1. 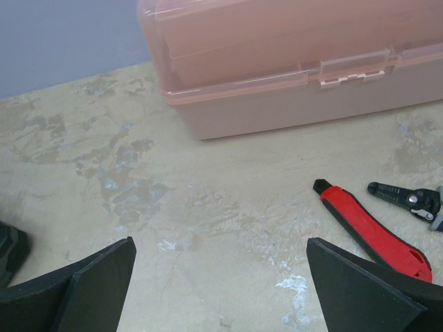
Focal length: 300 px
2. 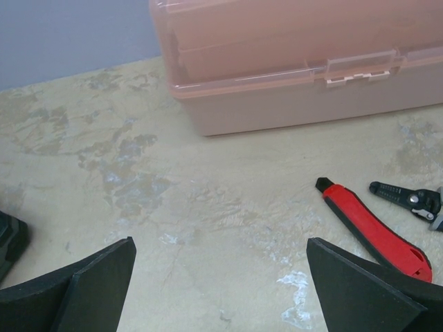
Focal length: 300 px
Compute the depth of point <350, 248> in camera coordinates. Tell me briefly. Approximately 34.2 centimetres.
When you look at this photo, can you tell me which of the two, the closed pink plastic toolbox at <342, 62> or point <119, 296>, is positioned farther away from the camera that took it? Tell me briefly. The closed pink plastic toolbox at <342, 62> is further.
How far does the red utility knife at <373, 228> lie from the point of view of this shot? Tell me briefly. Close to 33.0 centimetres.
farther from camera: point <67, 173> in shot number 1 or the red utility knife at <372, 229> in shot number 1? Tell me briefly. Point <67, 173> in shot number 1 is deeper.
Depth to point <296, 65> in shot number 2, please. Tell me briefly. Roughly 33.5 centimetres.
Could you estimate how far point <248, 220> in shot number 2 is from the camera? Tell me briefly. Looks like 37.7 centimetres.
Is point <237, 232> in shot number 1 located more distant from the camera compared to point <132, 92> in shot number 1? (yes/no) no
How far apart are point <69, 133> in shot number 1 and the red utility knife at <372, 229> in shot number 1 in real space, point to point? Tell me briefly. roughly 47.3 centimetres
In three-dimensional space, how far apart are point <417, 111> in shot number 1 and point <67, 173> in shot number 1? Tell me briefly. Approximately 51.7 centimetres.
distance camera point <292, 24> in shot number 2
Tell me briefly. Around 30.1 centimetres.
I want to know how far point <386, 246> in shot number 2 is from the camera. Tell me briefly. It's 31.8 centimetres away.
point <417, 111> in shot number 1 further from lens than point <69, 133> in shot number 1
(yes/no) no
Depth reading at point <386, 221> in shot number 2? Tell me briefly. I'd say 35.0 centimetres.
